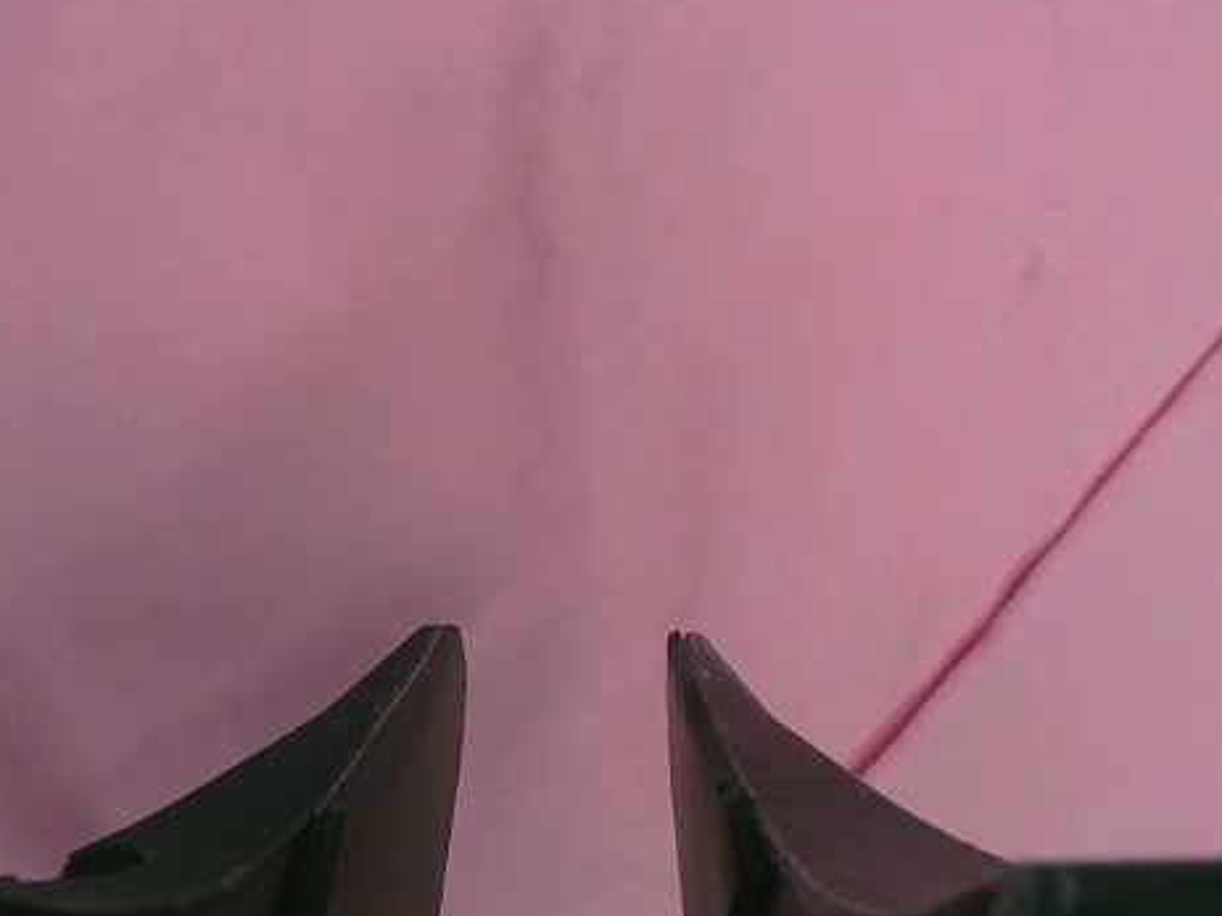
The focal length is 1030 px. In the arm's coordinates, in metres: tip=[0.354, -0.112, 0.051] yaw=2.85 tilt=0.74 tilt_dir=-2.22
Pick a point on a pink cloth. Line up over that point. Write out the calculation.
Pink cloth: pixel (312, 246)
Going straight down, the gripper lands at: (496, 573)
Error right in the picture ≈ -0.031 m
Error up in the picture ≈ 0.059 m
Picture right, in the arm's axes = (cos(yaw), sin(yaw)) = (cos(2.85), sin(2.85)) = (-0.958, 0.287)
Picture up, in the arm's axes = (-sin(yaw), cos(yaw)) = (-0.287, -0.958)
Move = error right × picture right + error up × picture up = -0.031 × (-0.958, 0.287) + 0.059 × (-0.287, -0.958) = (0.013, -0.065) m
Target = tip + move = (0.354, -0.112) + (0.013, -0.065) = (0.367, -0.177) m
Length of the move = √(0.013² + (-0.065)²) = 0.066 m
Lined up already (within 0.02 m)? 0.066 ≥ 0.02, so no
